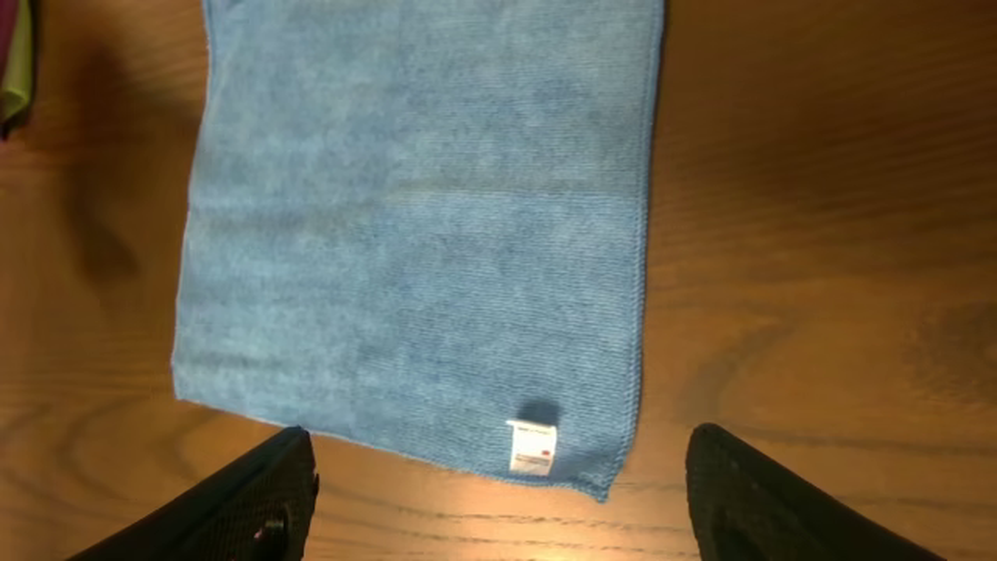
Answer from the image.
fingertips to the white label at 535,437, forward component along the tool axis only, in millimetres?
About 119 millimetres along the axis.
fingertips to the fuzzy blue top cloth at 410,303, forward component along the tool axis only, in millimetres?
About 174 millimetres along the axis.
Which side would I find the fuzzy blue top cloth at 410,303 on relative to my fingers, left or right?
Left for the fuzzy blue top cloth at 410,303.
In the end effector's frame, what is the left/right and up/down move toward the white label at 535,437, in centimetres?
To center the white label at 535,437 on the tool axis, the gripper moves 1.9 centimetres to the right and 10.1 centimetres down.
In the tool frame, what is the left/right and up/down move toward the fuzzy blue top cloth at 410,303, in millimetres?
Go 47 millimetres to the left and 56 millimetres down.
